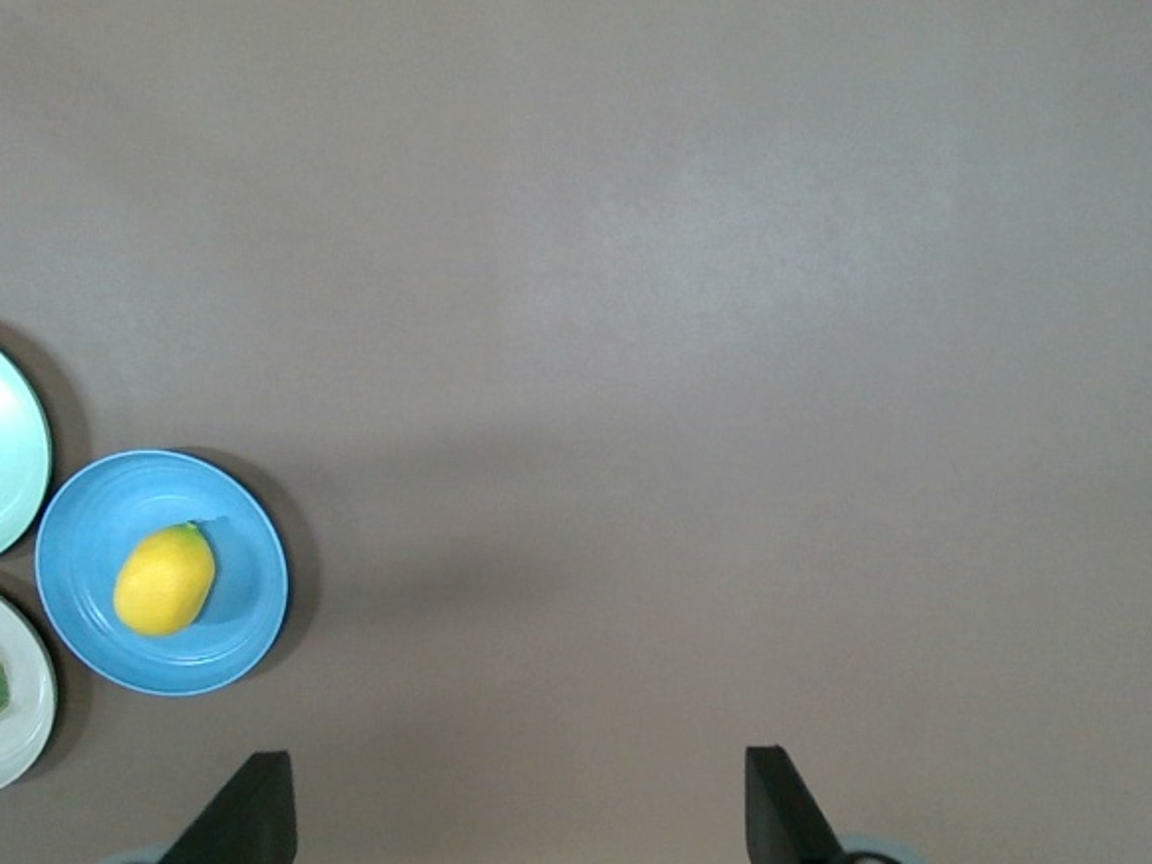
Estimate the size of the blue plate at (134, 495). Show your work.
Physical size ≈ 20.4 cm
Edge pixels: (36, 573), (287, 573)
Apparent size = 287 - 36 = 251 px
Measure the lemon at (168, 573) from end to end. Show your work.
Physical size ≈ 8.8 cm
Edge pixels: (139, 633), (193, 525)
Apparent size = √((193 - 139)² + (633 - 525)²) = 121 px
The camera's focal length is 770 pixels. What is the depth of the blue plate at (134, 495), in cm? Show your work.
Depth = focal length × physical size / apparent size = 770 × 20.4 / 251 = 62.6 cm
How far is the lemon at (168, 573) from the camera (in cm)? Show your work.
Depth = focal length × physical size / apparent size = 770 × 8.8 / 121 = 56.0 cm
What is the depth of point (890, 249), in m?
0.565
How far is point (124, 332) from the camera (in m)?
0.599
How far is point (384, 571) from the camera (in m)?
0.625
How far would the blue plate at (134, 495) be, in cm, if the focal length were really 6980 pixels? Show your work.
Depth = focal length × physical size / apparent size = 6980 × 20.4 / 251 = 567.3 cm
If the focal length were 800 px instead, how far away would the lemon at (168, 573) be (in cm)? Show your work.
Depth = focal length × physical size / apparent size = 800 × 8.8 / 121 = 58.2 cm
